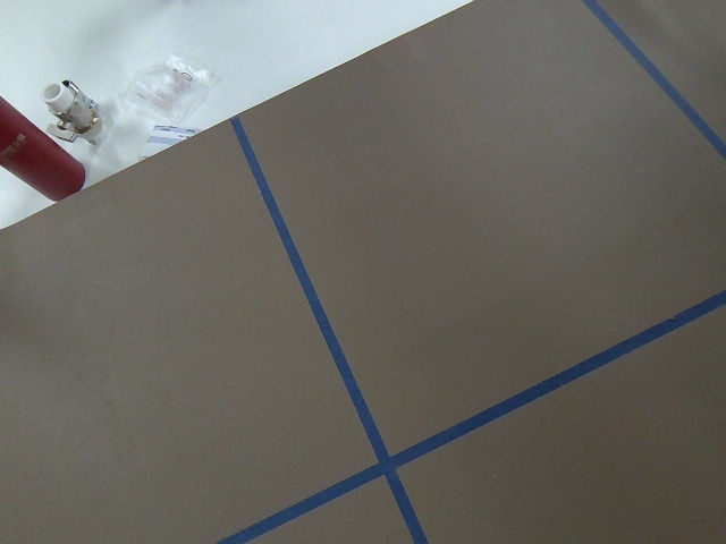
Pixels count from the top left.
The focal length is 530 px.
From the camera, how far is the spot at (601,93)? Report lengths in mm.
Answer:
530 mm
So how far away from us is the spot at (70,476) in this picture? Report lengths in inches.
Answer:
19 in
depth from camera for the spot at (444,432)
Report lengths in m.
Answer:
0.45 m
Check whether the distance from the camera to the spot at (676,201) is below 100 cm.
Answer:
Yes
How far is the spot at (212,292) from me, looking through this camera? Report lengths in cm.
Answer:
52 cm
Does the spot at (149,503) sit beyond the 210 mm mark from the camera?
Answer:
Yes
